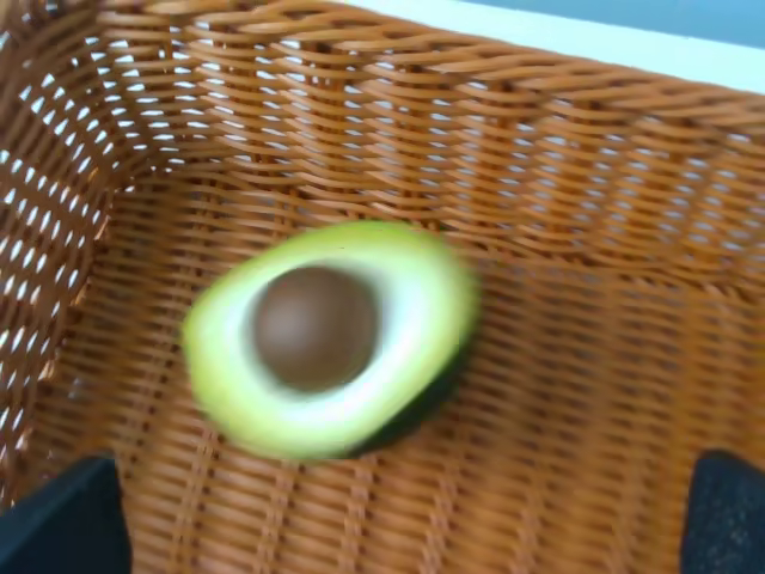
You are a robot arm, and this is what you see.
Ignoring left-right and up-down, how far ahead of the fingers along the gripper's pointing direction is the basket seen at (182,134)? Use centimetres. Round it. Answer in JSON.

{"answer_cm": 17}

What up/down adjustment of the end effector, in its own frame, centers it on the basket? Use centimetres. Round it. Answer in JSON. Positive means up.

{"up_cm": 2}

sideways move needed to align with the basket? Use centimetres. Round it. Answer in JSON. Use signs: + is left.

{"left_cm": 7}

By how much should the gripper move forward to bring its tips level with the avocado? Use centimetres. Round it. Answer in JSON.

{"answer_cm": 11}

